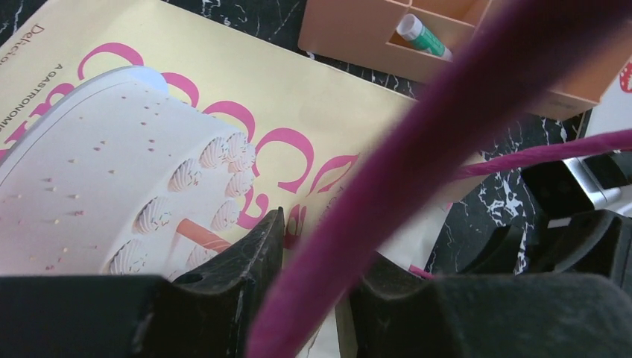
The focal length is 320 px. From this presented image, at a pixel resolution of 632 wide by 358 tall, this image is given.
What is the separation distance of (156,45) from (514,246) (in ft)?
1.10

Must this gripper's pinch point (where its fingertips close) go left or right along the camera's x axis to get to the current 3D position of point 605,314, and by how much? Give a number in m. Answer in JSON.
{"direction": "right", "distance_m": 0.031}

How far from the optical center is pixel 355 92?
1.005 ft

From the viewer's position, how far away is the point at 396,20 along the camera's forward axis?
278mm

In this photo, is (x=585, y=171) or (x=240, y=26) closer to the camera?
(x=585, y=171)

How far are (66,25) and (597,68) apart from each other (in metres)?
0.53

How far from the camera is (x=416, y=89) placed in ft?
1.14

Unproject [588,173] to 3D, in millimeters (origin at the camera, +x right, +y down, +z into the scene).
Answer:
(172, -5, 196)

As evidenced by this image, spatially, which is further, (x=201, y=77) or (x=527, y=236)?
(x=527, y=236)

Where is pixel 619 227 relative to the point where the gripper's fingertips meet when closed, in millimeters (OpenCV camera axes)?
(150, 3, 3)

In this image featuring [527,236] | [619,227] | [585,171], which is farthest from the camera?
[527,236]

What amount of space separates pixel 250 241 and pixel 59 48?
28.1cm

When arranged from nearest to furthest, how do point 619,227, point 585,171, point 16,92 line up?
point 619,227 → point 585,171 → point 16,92

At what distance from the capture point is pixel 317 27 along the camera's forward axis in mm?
303

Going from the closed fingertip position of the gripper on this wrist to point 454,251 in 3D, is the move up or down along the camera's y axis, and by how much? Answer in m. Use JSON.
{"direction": "down", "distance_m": 0.048}

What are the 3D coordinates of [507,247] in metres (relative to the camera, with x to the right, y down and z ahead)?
(0.136, 0.045, 0.219)

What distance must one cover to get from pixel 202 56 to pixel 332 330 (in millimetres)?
265

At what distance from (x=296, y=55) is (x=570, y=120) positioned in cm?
33.2

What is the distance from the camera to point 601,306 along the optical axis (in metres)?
0.03

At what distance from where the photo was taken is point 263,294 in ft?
0.32

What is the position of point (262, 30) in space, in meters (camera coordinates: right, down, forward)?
(-0.049, -0.157, 0.332)

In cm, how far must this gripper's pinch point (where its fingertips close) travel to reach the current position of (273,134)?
13.3

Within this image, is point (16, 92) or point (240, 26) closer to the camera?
point (16, 92)

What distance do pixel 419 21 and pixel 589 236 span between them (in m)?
0.22

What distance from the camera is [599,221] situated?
0.515 feet

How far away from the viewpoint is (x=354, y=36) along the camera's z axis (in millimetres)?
305

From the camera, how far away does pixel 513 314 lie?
0.102ft
